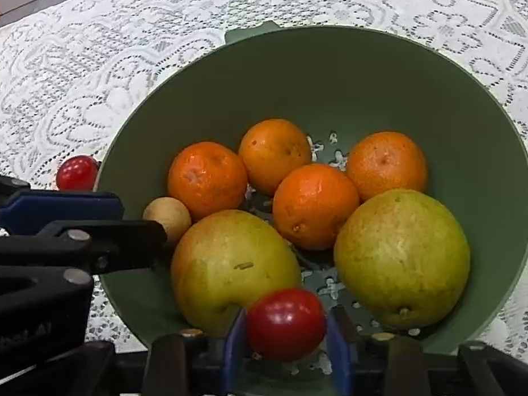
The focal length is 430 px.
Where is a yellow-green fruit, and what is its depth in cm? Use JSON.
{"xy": [400, 252], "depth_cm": 17.0}
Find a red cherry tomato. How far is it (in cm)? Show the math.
Location: (287, 324)
Edges: (286, 289), (286, 361)
Size in the image = 361 - 289 = 72 px
Physical size: about 2.4 cm
Distance = focal length * physical size / size in the image = 430 * 2.4 / 72 = 14.3 cm
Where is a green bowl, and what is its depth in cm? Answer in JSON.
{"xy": [341, 83], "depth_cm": 24.3}
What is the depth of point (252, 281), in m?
0.178
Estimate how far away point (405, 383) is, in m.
0.076
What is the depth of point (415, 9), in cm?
35.6
